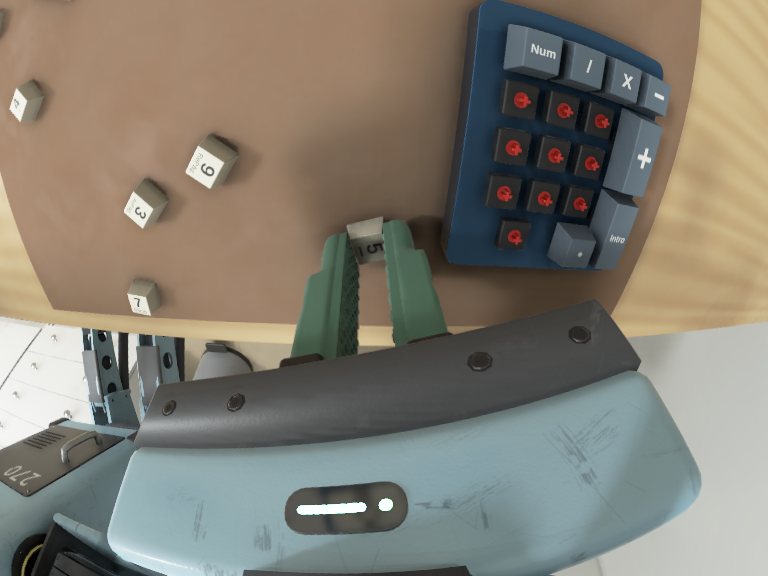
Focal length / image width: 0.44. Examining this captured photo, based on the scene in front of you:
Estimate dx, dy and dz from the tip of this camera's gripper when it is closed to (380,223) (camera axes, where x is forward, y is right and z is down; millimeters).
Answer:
(-3, 5, -10)

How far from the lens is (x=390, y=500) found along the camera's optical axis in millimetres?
41

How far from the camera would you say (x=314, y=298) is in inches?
4.35

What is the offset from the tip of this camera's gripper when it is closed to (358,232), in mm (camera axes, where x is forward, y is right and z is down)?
(-4, -5, -6)

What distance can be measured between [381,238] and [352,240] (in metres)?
0.01

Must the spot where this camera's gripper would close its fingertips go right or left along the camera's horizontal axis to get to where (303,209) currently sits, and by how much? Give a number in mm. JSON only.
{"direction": "left", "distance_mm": 31}

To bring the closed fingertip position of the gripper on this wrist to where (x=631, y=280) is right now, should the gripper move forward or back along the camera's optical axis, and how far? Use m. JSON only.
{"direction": "forward", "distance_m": 0.042}

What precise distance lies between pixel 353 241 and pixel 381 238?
0.040ft

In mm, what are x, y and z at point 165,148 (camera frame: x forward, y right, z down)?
(124, -101, -64)

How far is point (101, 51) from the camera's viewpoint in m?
0.09

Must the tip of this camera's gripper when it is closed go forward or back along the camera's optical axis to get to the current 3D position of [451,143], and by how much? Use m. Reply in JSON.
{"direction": "back", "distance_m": 0.018}

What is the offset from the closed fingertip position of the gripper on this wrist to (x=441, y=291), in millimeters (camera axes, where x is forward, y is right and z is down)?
(28, 37, 21)

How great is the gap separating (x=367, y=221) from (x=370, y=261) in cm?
1.8

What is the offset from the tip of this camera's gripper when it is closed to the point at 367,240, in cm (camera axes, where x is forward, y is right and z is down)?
(-0.5, -0.1, -0.2)

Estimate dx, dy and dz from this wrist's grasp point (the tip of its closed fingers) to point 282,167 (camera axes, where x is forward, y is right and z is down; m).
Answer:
(-0.016, -0.038, -0.033)

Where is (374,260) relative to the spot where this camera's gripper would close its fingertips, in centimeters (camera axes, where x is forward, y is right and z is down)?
(0.1, 0.2, 0.6)

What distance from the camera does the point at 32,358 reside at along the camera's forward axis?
37.15 inches

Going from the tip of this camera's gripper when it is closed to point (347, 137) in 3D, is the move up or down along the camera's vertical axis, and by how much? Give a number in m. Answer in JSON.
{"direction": "up", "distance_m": 0.044}

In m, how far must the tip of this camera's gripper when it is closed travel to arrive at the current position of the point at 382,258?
0.008

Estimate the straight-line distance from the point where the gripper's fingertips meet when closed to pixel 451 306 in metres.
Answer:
0.06
